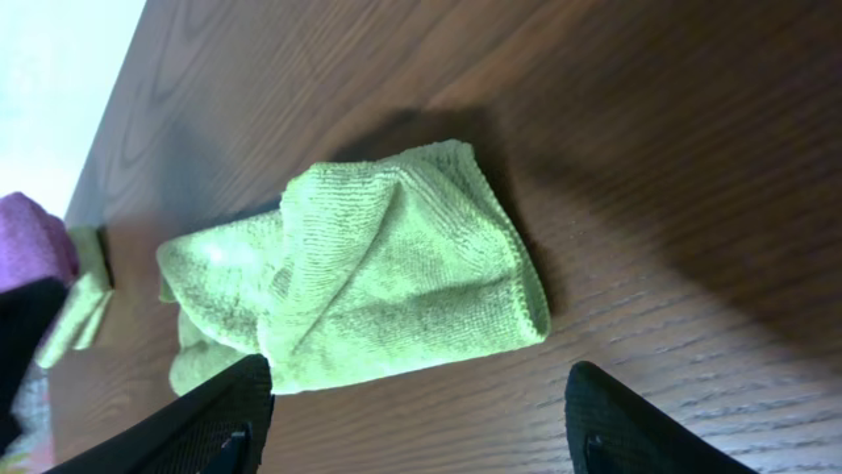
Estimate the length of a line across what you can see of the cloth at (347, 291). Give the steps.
True size ≈ 9.8 cm
Endpoints: (320, 163), (366, 379)
Size in pixels = √((366 - 320)² + (379 - 163)²) = 221 px
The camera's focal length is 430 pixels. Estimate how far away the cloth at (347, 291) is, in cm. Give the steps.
Distance = focal length · true size / size in pixels = 430 · 9.8 / 221 = 19.1 cm
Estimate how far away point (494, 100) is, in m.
0.164
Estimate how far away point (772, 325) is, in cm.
11.0
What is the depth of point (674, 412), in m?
0.125
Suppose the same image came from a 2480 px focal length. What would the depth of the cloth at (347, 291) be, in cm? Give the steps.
Distance = focal length · true size / size in pixels = 2480 · 9.8 / 221 = 110.0 cm
